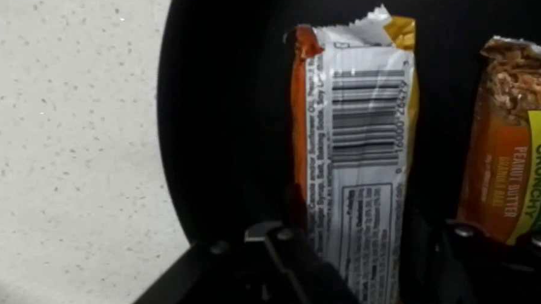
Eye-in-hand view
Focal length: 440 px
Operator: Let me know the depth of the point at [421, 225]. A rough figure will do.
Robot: 0.14 metres
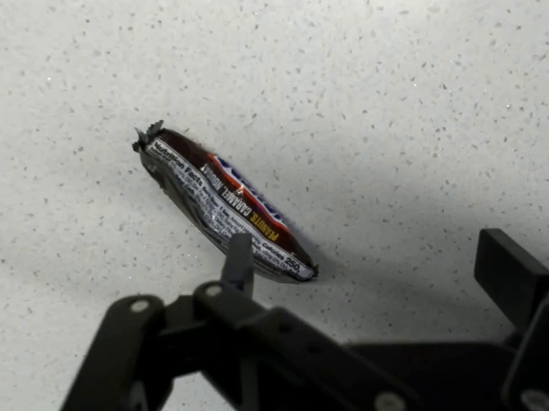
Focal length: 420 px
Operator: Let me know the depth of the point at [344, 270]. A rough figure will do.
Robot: 0.26 metres
